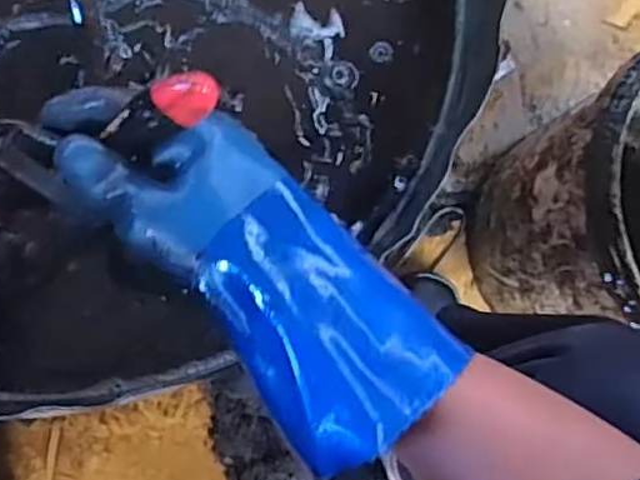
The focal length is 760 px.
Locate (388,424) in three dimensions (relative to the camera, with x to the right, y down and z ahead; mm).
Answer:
(28, 76, 317)

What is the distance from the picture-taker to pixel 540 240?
657 millimetres

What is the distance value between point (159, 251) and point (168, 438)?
0.47m

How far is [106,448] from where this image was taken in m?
0.74

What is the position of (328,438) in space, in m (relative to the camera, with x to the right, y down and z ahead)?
(0.003, 0.082, 0.317)

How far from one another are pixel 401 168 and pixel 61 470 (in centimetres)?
46.5

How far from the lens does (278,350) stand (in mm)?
331

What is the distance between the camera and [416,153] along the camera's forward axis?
0.53 meters

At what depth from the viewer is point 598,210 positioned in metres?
0.55

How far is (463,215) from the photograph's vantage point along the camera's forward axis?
2.701ft

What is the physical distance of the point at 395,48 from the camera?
1.744 ft

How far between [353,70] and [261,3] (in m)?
0.08

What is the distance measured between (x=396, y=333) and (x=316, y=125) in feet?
0.72

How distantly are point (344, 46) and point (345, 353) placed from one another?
0.27 m

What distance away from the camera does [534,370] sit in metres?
0.39

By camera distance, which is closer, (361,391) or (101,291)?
(361,391)

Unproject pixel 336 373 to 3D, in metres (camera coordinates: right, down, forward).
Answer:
(0.007, 0.057, 0.324)

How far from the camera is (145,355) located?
1.579ft

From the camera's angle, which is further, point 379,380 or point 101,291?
point 101,291

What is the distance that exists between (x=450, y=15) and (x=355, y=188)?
0.14m
